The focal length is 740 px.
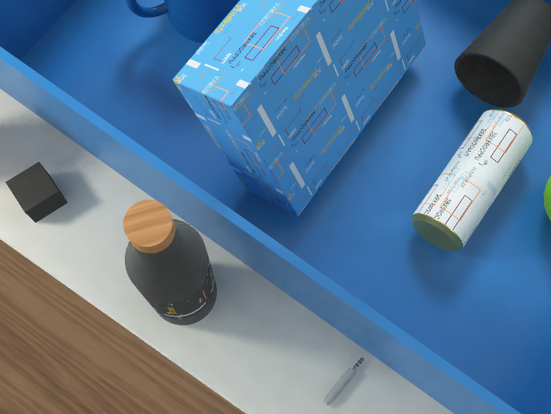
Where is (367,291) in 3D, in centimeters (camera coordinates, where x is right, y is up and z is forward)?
(8.4, -7.8, 67.6)

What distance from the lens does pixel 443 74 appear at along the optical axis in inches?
29.23

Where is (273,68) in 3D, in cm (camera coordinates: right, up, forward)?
(-0.2, 10.4, 55.8)

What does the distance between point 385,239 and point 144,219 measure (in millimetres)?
300

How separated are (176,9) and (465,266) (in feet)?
1.191

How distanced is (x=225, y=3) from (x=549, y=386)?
45.0 cm

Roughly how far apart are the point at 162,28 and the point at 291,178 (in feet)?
0.763

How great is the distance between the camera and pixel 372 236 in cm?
69.1

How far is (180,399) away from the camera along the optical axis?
1.308m

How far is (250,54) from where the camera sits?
1.833ft

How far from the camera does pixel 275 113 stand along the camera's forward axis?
0.581 meters

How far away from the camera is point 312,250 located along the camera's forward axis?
686mm

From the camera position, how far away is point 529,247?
2.269ft

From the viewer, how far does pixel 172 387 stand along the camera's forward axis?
4.311 feet

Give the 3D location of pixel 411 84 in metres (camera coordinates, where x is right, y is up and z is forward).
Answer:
(0.136, 0.123, 0.739)

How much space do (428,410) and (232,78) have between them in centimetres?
33.5

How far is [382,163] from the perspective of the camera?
71.3cm

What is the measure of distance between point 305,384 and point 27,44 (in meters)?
0.423
